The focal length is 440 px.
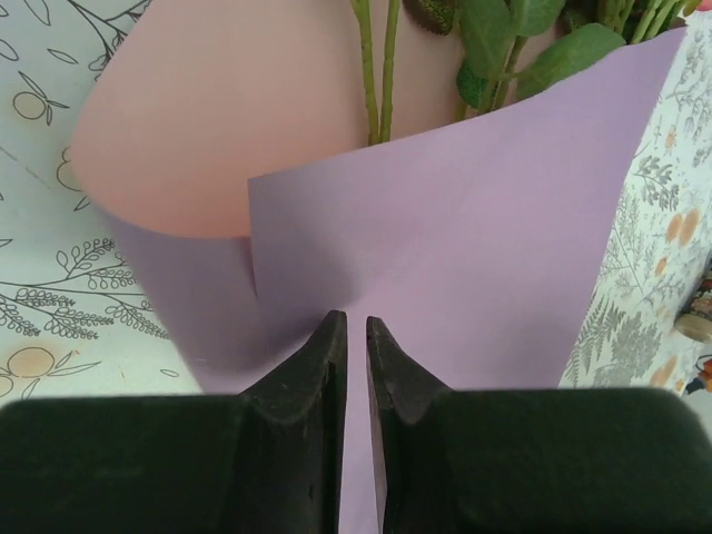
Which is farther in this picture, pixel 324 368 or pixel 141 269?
pixel 141 269

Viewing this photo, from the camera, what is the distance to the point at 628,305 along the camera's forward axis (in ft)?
1.323

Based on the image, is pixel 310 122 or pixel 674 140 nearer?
pixel 310 122

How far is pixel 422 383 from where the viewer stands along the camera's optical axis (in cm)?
8.6

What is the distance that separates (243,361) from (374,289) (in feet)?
0.196

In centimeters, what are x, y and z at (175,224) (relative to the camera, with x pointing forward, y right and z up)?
(14.6, -5.9, 1.5)

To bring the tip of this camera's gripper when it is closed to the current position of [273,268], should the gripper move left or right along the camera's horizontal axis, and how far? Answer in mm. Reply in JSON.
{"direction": "left", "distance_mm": 29}

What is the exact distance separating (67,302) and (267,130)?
0.282ft

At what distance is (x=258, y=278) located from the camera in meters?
0.155

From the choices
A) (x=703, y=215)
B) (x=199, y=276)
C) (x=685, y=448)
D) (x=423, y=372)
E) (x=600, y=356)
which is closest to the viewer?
(x=685, y=448)

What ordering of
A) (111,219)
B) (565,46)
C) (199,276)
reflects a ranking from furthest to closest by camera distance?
(565,46)
(199,276)
(111,219)

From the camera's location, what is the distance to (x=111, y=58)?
12.2cm

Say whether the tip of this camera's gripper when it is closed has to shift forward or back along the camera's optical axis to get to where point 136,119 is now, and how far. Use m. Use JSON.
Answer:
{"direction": "back", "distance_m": 0.019}

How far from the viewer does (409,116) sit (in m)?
0.187

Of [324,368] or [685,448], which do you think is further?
[324,368]

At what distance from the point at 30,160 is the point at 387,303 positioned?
12.5 cm

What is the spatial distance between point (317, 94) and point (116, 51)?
2.60 inches

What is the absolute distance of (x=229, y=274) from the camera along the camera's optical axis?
160mm

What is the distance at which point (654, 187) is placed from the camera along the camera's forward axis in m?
0.357

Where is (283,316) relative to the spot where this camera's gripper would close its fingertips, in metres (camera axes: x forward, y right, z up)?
(0.016, -0.027, 0.000)

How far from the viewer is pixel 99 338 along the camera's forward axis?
0.144 meters

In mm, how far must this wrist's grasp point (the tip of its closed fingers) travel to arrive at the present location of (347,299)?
17

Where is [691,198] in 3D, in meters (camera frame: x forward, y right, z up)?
(0.413, 0.326, 0.066)

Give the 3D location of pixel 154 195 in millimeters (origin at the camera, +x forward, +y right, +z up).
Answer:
(139, -64, 23)

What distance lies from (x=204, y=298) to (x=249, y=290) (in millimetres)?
17

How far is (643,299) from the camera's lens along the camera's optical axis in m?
0.421

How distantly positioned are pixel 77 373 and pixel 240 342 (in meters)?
0.055
